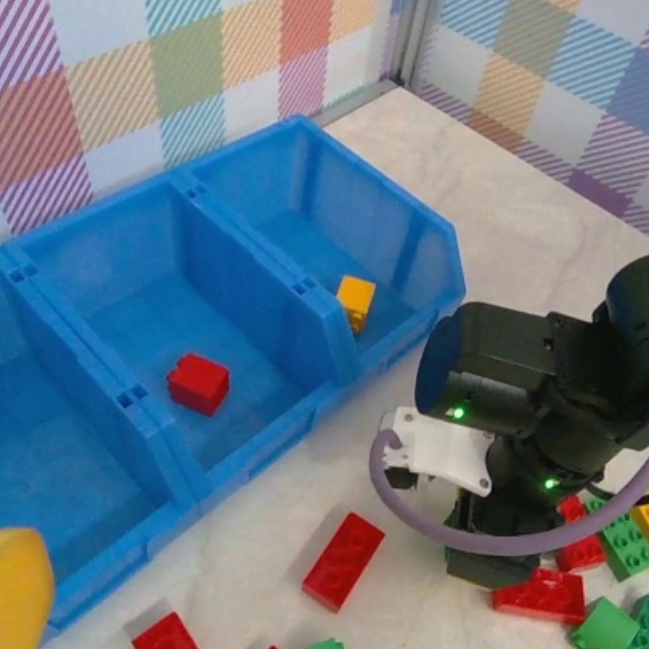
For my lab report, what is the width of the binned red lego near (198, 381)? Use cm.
~4.9 cm

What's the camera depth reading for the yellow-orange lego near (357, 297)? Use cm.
~59.4 cm

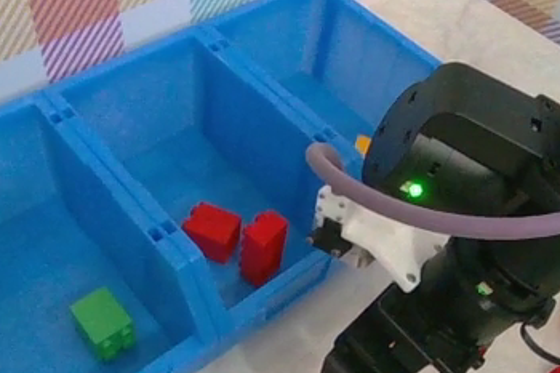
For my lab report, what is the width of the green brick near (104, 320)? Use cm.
~3.6 cm

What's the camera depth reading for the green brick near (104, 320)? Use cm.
~46.5 cm

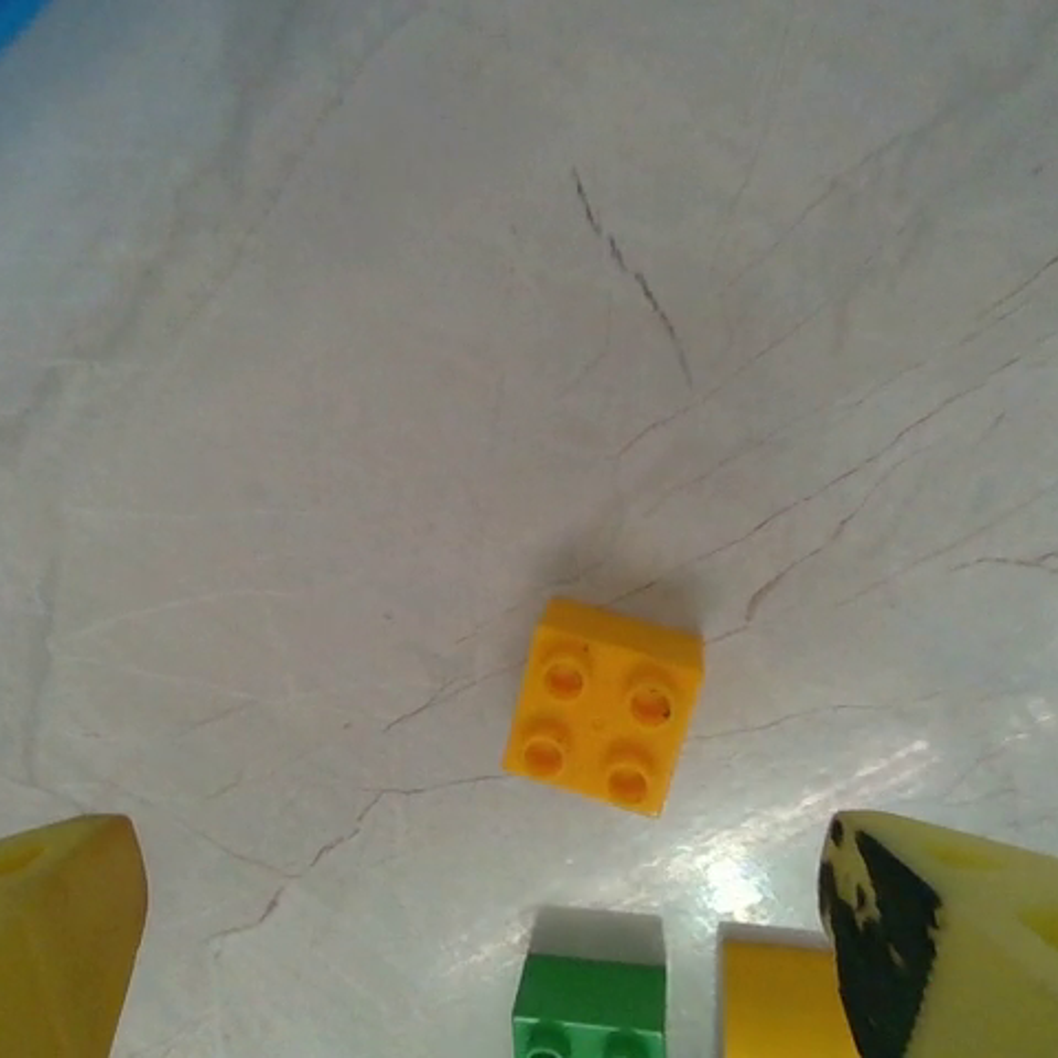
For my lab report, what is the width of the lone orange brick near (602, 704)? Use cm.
~3.1 cm

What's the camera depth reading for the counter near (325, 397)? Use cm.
~18.1 cm

